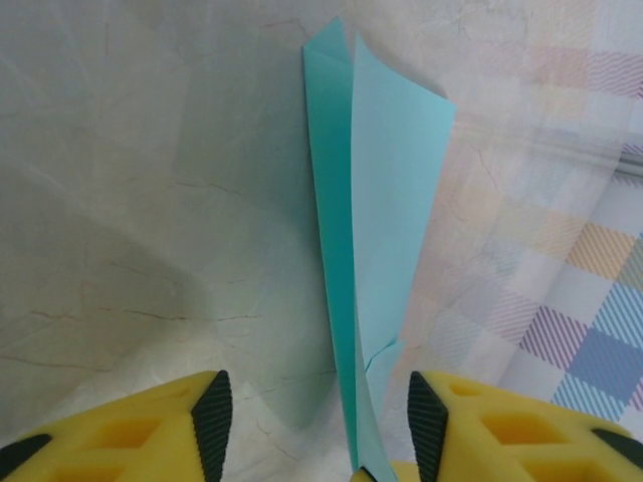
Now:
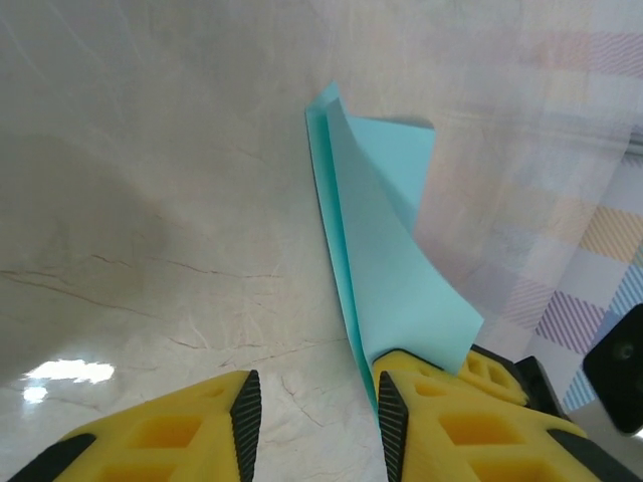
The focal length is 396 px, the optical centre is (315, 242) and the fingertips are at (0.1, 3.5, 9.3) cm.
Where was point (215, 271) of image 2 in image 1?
[183, 317]
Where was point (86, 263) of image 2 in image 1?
[24, 321]
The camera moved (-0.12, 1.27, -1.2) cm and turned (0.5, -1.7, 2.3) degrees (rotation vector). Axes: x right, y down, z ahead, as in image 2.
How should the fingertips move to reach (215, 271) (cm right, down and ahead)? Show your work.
Match in image 1: (183, 317)
Lens distortion: small
Without the rotation = (183, 317) rotated by (-0.5, 1.7, -2.3) degrees = (199, 325)
Disparity in y = 325 - 271 = 54 px
Pixels from centre = 325 - 242 = 83 px
Depth = (focal length * move down - pixels from centre * move ahead) / disparity = (396 * 1.27 - 83 * (-1.2)) / 54 = (502.92 - (-99.6)) / 54 = 602.52 / 54 = 11.2 cm
Right of the camera = (x - centre x) * depth / focal length = (215 - 315) * 11.2 / 396 = -2.8 cm
Down from the camera = (y - centre y) * depth / focal length = (271 - 242) * 11.2 / 396 = 0.8 cm
Offset = (right, down, depth) - fingertips = (-2.8, 0.8, 11.2) - (0.1, 3.5, 9.3) = (-2.9, -2.7, 1.9) cm
Would the fingertips close on that exact spot? no
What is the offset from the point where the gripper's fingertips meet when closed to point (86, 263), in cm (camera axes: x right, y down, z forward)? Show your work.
Match in image 1: (24, 321)
Lens distortion: small
Without the rotation = (24, 321) rotated by (-0.5, 1.7, -2.3) degrees = (45, 334)
Disparity in y = 334 - 263 = 71 px
Pixels from centre = 334 - 242 = 92 px
Depth = (focal length * move down - pixels from centre * move ahead) / disparity = (396 * 1.27 - 92 * (-1.2)) / 71 = (502.92 - (-110.4)) / 71 = 613.32 / 71 = 8.6 cm
Right of the camera = (x - centre x) * depth / focal length = (86 - 315) * 8.6 / 396 = -5.0 cm
Down from the camera = (y - centre y) * depth / focal length = (263 - 242) * 8.6 / 396 = 0.5 cm
Offset = (right, down, depth) - fingertips = (-5.0, 0.5, 8.6) - (0.1, 3.5, 9.3) = (-5.1, -3.0, -0.7) cm
Would the fingertips close on that exact spot? no
